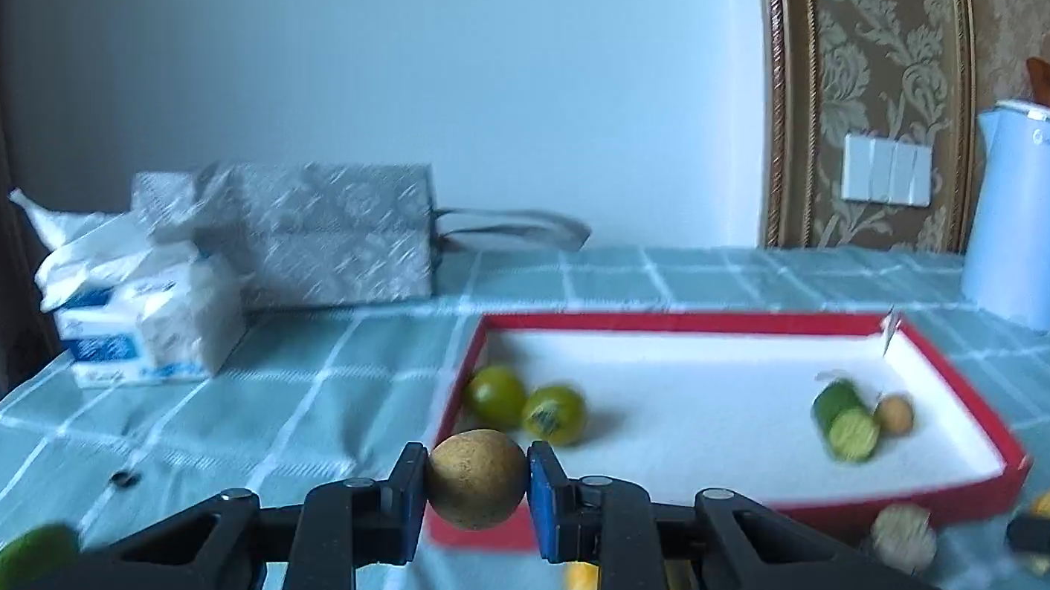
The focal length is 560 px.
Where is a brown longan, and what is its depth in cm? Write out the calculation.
Position in the image: (477, 479)
Edge pixels: (477, 429), (477, 530)
Size in pixels = 530 - 429 = 101 px
Real size ~ 2.5 cm
Depth = focal length * real size / size in pixels = 560 * 2.5 / 101 = 13.9 cm
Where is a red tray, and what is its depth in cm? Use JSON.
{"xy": [706, 323], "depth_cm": 36.0}
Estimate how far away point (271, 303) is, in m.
0.461
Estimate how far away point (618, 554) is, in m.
0.075
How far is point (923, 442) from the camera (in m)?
0.248
